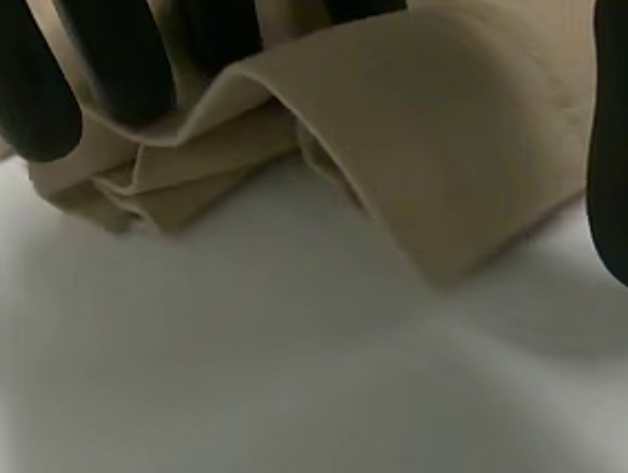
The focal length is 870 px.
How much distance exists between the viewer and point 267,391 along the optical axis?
0.781ft

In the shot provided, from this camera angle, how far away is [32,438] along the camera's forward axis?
0.792ft

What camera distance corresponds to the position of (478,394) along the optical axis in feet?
0.736

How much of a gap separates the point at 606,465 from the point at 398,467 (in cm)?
4.9

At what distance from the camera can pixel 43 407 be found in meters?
0.247

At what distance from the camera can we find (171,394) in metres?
0.242

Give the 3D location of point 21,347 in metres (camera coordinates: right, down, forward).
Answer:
(-0.089, 0.034, 0.264)

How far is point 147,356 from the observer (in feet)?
0.826

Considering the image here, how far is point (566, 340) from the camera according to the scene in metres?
0.228

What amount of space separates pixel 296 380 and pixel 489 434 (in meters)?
0.054

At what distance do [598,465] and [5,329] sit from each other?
0.580ft

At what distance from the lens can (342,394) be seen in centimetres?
23.3

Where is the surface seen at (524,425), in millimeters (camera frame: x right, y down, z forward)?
(52, 47, 215)

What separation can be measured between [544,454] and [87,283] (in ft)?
0.485

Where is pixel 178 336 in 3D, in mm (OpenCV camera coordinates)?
(-39, 29, 255)

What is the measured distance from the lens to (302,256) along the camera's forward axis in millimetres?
268

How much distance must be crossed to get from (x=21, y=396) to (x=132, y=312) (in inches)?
1.56
